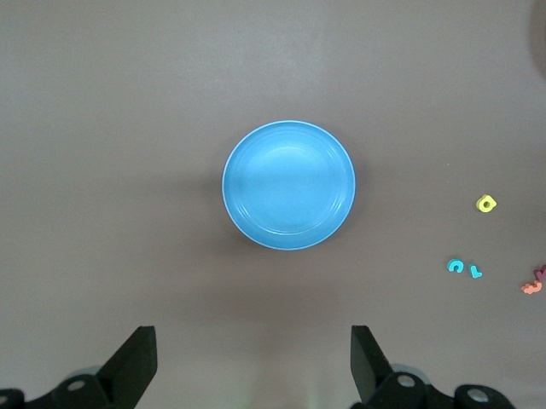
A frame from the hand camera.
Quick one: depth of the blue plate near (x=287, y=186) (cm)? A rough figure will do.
51cm.
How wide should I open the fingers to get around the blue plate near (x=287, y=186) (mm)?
198mm.
